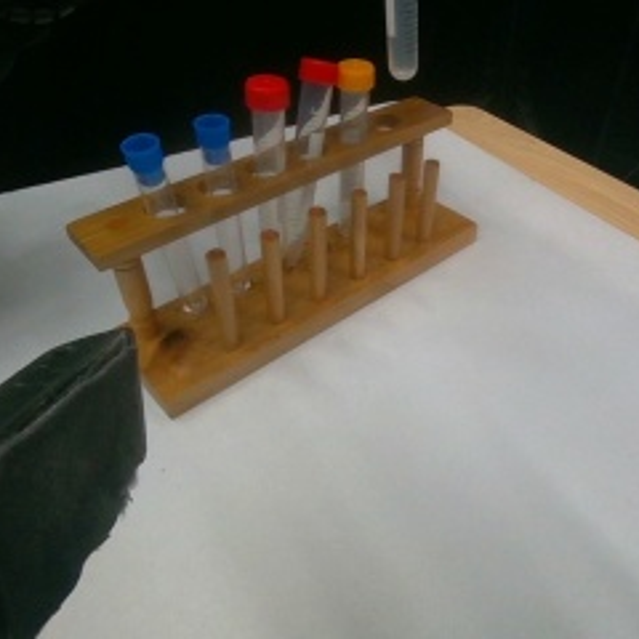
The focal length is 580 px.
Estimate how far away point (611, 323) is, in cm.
34.8
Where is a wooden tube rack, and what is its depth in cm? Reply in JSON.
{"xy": [201, 352], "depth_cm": 30.5}
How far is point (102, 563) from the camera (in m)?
0.235
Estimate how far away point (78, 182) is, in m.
0.475
